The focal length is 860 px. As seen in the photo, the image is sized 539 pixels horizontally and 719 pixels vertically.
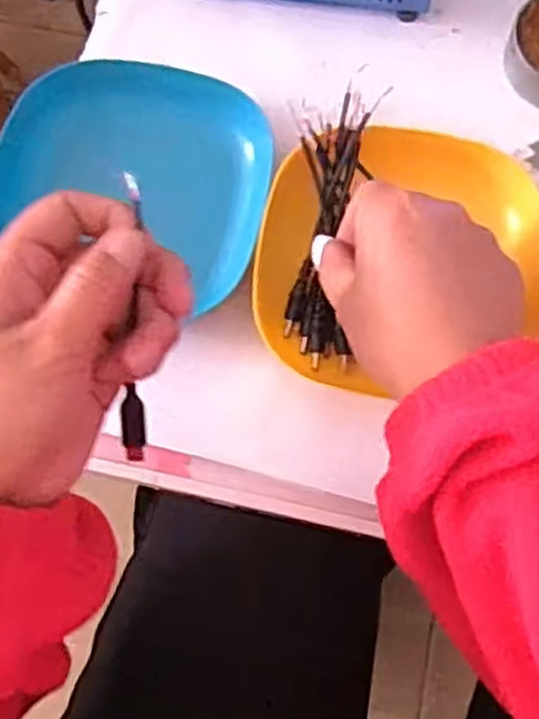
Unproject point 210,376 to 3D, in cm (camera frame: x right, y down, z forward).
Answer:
(-2.9, 0.8, 43.6)

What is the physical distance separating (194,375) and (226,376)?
0.016m

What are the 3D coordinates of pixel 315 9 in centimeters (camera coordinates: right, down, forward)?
(2.7, -20.3, 48.4)

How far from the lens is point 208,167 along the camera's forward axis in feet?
1.470

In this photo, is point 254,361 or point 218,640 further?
point 218,640

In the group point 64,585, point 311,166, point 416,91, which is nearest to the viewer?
point 64,585

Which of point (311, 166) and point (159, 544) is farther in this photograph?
point (159, 544)

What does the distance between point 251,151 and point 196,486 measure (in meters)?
0.173

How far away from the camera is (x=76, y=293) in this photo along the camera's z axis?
308mm

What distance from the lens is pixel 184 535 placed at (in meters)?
0.494

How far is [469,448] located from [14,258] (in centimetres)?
17.7

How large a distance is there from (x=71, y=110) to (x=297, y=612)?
303 millimetres

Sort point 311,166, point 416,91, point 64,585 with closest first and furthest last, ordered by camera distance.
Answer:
point 64,585 → point 311,166 → point 416,91

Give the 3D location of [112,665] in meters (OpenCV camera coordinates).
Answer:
(-0.084, 0.162, 0.482)

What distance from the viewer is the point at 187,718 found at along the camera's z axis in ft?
1.593

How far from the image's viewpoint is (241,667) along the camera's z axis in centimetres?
49.6

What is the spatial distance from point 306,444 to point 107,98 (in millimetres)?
205

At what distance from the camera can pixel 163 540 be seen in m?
0.492

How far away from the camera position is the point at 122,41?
486 mm

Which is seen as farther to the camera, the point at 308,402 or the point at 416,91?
the point at 416,91

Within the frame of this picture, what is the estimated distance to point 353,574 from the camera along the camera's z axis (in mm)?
513

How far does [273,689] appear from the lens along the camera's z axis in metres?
0.499
